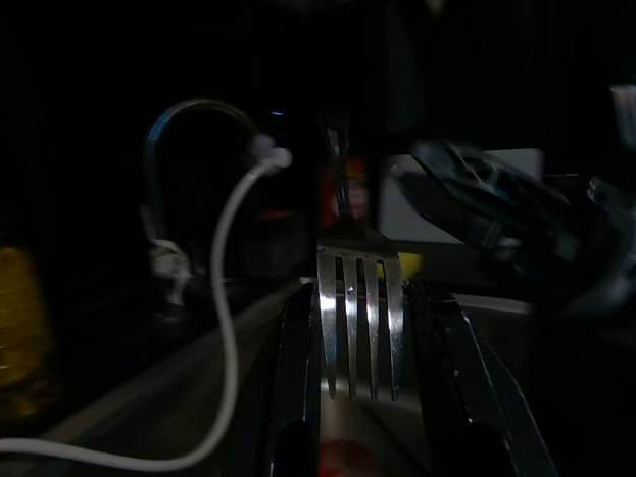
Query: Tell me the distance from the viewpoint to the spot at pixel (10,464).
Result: roughly 35.9 cm
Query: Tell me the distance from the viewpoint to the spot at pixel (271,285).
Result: roughly 71.8 cm
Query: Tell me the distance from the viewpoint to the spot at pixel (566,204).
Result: roughly 17.2 cm
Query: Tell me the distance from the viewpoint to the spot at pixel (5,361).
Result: roughly 40.0 cm
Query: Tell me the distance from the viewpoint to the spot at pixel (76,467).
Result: roughly 38.2 cm
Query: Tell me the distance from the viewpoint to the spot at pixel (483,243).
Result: roughly 18.1 cm
